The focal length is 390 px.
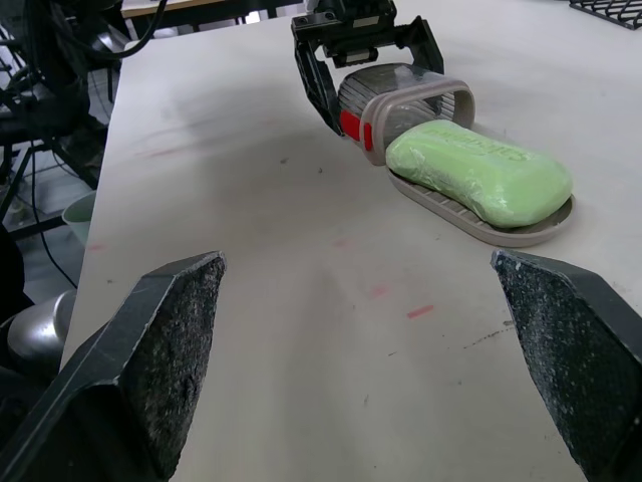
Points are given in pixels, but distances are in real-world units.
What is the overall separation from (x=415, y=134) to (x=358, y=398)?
0.144 metres

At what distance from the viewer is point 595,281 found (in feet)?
0.240

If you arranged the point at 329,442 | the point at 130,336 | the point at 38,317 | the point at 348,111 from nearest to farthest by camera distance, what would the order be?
the point at 130,336 → the point at 329,442 → the point at 348,111 → the point at 38,317

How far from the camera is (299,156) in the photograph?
0.278m

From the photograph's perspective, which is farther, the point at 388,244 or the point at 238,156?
the point at 238,156

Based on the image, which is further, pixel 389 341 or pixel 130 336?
pixel 389 341

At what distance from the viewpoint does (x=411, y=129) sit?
22.0 cm

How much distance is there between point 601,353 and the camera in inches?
2.50

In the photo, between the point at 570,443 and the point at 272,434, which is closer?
the point at 570,443

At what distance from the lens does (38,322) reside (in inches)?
13.19

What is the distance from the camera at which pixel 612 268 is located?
164 mm

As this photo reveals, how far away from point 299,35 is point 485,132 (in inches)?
5.84

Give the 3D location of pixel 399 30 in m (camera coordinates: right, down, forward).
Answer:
(0.058, -0.157, 0.289)

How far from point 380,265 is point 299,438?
84 mm

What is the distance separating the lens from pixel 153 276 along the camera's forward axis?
7.5 cm

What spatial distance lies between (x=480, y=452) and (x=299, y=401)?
56 millimetres

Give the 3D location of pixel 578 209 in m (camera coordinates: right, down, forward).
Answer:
(0.134, -0.017, 0.202)

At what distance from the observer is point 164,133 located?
13.51 inches

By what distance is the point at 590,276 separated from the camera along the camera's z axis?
74 mm

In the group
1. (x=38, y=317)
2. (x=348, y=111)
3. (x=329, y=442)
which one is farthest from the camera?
(x=38, y=317)

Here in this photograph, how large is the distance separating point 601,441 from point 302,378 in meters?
0.090

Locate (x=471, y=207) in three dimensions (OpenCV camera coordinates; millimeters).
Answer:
(71, -16, 185)

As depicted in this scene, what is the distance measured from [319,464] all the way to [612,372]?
3.23 inches
